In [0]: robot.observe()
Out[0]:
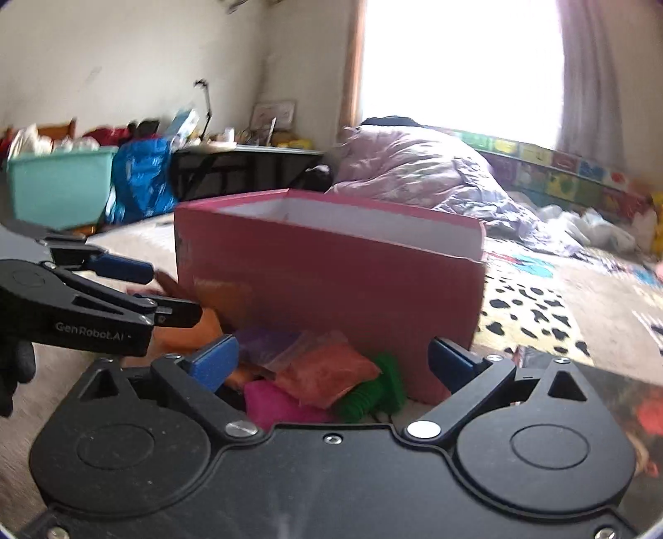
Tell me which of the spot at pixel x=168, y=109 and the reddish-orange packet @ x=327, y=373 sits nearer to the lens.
reddish-orange packet @ x=327, y=373
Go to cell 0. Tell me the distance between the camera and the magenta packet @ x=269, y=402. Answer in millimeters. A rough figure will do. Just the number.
174
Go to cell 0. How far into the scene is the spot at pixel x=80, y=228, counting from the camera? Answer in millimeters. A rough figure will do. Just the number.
891
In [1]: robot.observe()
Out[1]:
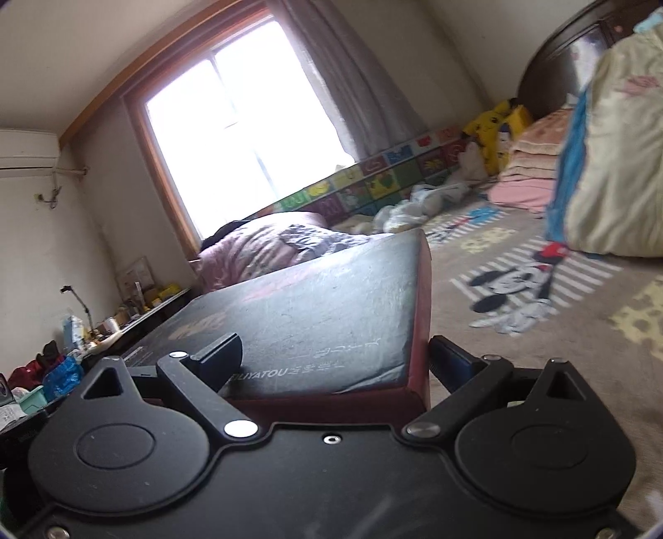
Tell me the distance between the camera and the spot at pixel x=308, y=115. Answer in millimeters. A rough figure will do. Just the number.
1778
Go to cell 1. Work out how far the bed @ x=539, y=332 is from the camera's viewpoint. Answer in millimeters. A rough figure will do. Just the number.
340
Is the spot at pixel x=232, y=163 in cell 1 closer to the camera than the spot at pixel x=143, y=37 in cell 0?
no
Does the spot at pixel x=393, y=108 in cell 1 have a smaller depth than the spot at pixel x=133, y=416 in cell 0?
no
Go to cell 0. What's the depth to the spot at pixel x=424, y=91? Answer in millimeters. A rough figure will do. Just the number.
1596
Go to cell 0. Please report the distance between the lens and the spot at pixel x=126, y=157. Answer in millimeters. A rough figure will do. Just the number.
992
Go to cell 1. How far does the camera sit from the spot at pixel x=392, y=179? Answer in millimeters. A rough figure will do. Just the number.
1788
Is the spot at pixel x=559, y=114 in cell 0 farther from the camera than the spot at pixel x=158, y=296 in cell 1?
no
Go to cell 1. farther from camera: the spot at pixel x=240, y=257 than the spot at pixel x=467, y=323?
yes
